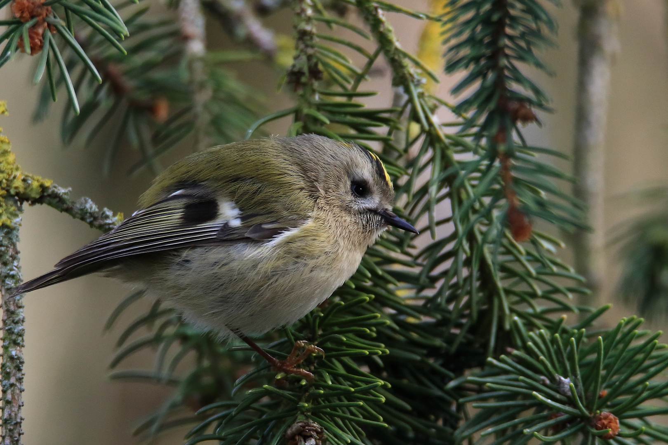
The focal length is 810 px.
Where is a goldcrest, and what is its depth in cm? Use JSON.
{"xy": [247, 231], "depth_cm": 17.4}
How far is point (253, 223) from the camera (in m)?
0.176
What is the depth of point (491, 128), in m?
0.160
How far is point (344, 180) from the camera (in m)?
0.189
